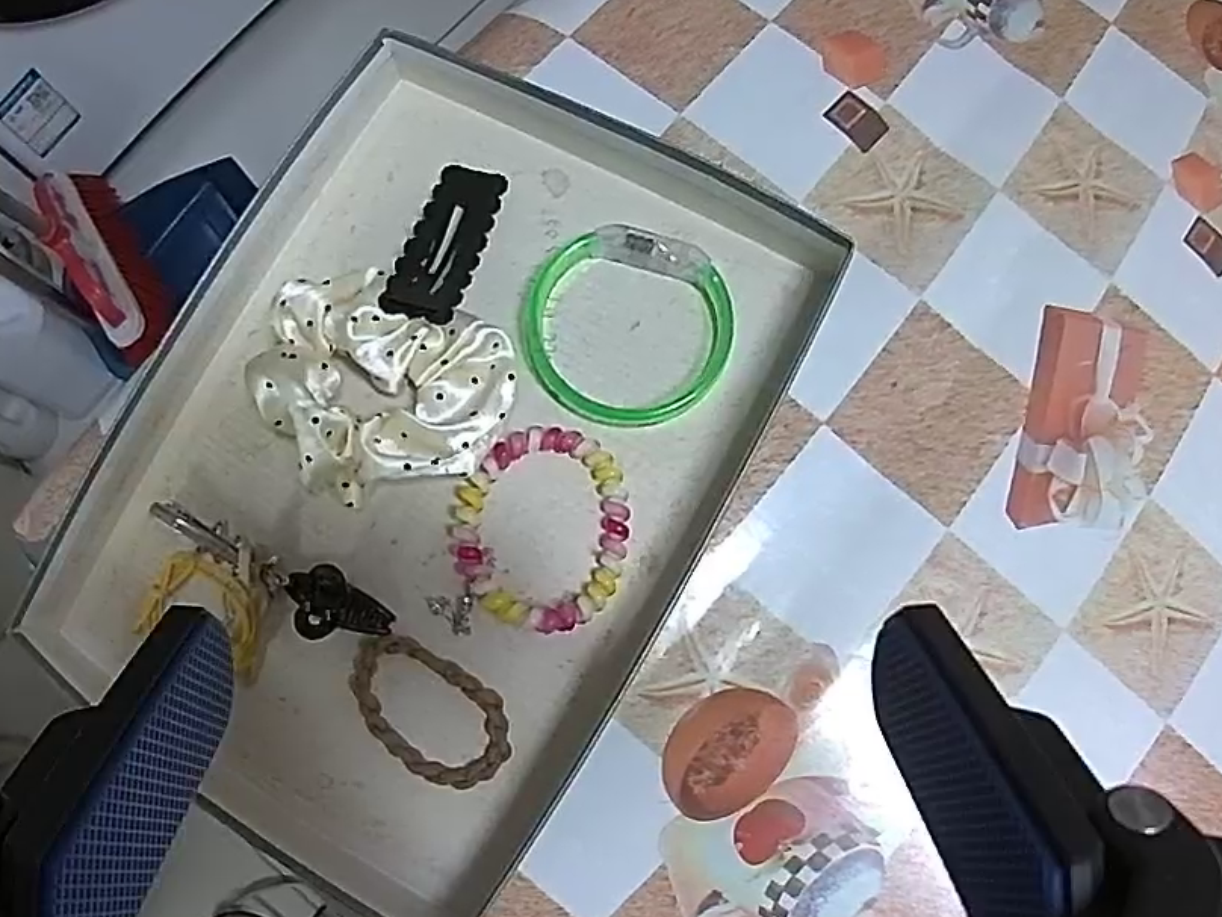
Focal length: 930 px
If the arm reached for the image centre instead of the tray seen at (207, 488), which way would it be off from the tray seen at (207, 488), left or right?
right
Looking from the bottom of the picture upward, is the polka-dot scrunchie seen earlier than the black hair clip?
yes
